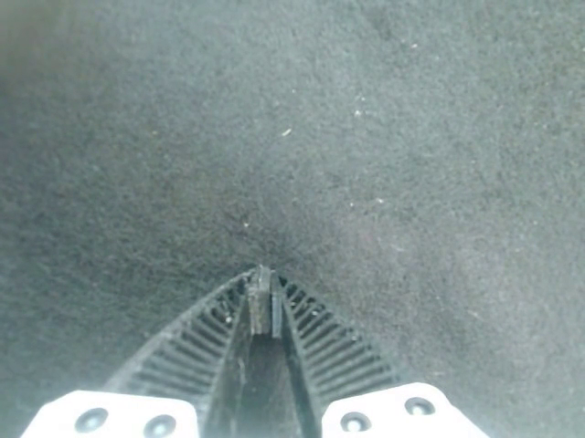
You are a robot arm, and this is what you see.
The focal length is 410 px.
What is the distance between the camera and the spot at (348,404)? Answer in a sentence. Looking through the camera, the spot at (348,404) is about 8.1 centimeters away.
In the actual world, the spot at (36,43) is how far from the spot at (335,275)? Answer in a sentence. A string stretched from the spot at (36,43) to the spot at (335,275) would measure 11.8 centimeters.
Depth estimate for the spot at (335,275), please. Answer in a sentence. The distance from the camera to the spot at (335,275) comes out to 13.2 centimeters.
Does the spot at (471,391) sit beyond the 28 centimeters mark from the camera? (Y/N) N.
Looking at this photo, what's the depth of the spot at (36,43)? Answer in a sentence. The camera sees the spot at (36,43) at a depth of 12.7 centimeters.
Determine whether the spot at (214,114) or the spot at (331,421) is closer to the camera. Answer in a sentence. Of the spot at (214,114) and the spot at (331,421), the shallower in depth is the spot at (331,421).
